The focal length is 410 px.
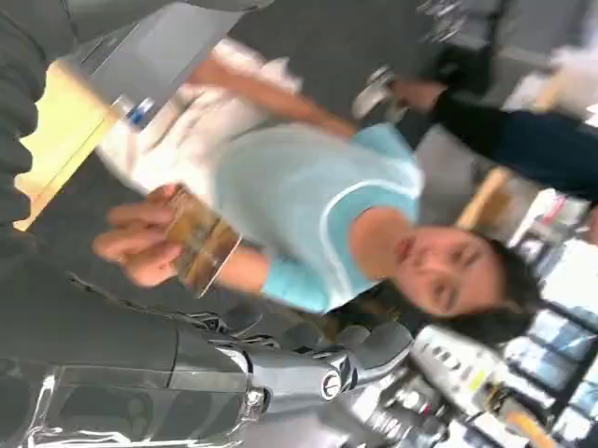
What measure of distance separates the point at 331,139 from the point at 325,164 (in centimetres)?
7.6

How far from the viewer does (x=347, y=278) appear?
791 millimetres

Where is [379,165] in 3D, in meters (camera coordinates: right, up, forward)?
(0.162, 0.117, 0.812)

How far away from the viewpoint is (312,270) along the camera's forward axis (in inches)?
31.64

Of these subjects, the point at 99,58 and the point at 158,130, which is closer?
the point at 99,58

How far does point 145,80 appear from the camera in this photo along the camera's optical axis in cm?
57.0

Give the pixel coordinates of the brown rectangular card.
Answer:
(203, 241)

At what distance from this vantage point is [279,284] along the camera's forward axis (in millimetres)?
757

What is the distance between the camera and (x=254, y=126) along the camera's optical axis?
0.950 metres

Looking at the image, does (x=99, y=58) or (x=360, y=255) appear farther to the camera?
(x=360, y=255)

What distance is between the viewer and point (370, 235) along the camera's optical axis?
75.6 cm

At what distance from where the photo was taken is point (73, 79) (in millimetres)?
516

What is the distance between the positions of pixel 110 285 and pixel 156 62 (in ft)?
4.332

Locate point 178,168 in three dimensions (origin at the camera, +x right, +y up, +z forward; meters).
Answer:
(-0.268, 0.124, 0.908)

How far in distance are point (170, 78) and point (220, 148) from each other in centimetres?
33.5

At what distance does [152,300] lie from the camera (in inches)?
73.76

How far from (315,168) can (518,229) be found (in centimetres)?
233.1
